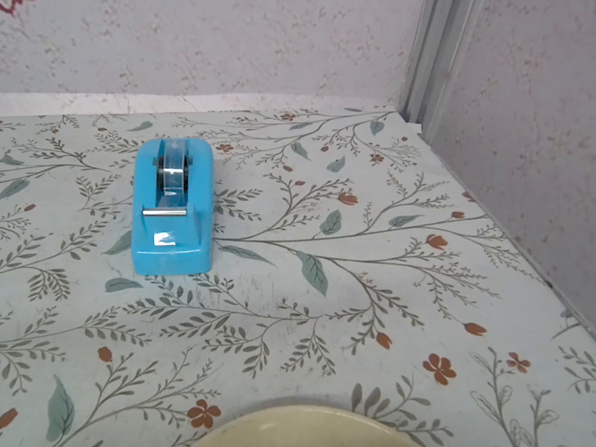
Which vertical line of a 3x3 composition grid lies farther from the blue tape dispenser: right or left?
right

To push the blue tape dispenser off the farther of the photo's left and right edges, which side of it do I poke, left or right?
left

